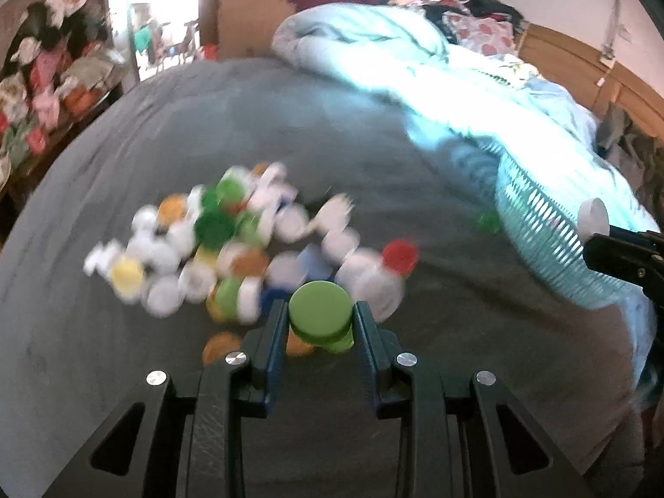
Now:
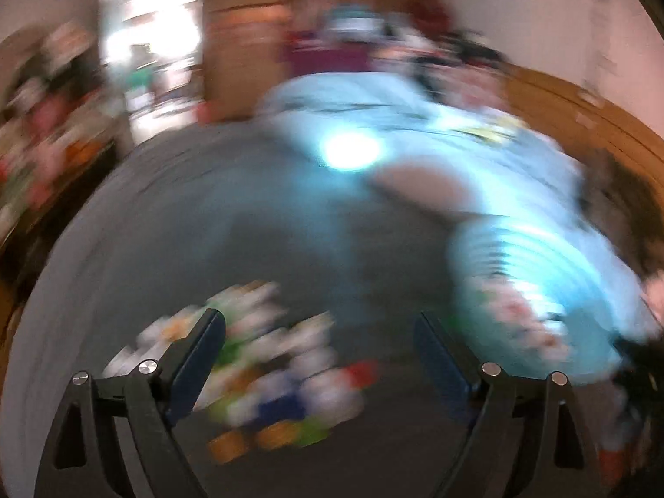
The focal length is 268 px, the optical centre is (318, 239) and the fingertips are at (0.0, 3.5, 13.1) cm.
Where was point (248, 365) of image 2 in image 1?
[259, 242]
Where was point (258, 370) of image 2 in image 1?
[274, 249]
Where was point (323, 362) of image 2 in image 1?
[351, 242]
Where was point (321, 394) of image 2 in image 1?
[356, 281]
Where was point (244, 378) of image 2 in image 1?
[258, 259]
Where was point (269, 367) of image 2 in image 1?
[287, 245]
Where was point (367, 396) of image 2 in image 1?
[407, 287]
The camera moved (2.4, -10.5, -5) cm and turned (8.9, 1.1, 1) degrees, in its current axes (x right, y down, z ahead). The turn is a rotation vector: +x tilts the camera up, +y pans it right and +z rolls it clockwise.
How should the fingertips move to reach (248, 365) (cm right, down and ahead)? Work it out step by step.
In image 1: (259, 242)
Lens distortion: too large to triangulate
Depth by eye ≈ 27.3 cm
Right of the camera ≈ -8.0 cm
Down from the camera ≈ 14.3 cm
Offset = (right, down, depth) − fingertips = (-8.0, 14.3, 27.3) − (0.0, 3.5, 13.1) = (-8.0, 10.8, 14.2) cm
Would the fingertips close on that exact spot? no
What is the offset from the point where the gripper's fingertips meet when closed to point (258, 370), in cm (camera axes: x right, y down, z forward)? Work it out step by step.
In image 1: (274, 249)
Lens distortion: too large to triangulate
Depth by eye ≈ 27.2 cm
Right of the camera ≈ -6.8 cm
Down from the camera ≈ 14.9 cm
Offset = (right, down, depth) − fingertips = (-6.8, 14.9, 27.2) − (0.0, 3.5, 13.1) = (-6.8, 11.4, 14.1) cm
Would the fingertips close on that exact spot? no
